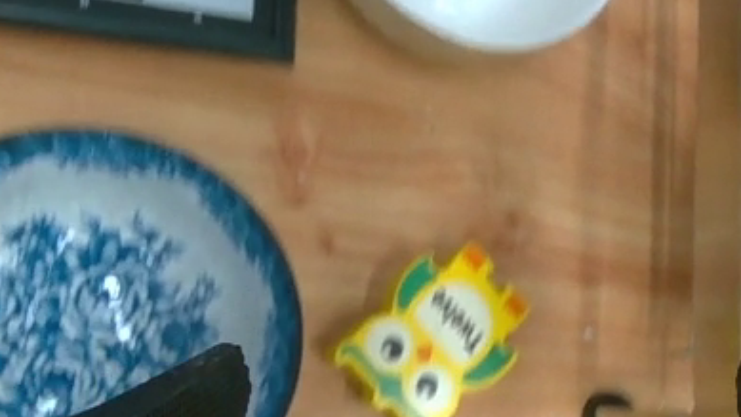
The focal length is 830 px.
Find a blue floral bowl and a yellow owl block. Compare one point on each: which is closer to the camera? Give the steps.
Blue floral bowl: at (71, 259), depth ≈ 26.3 cm
Yellow owl block: at (425, 351), depth ≈ 30.2 cm
Depths: 26.3 < 30.2
Closer to the camera: blue floral bowl
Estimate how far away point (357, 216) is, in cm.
31.7
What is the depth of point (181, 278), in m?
0.273
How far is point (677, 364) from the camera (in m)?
0.365
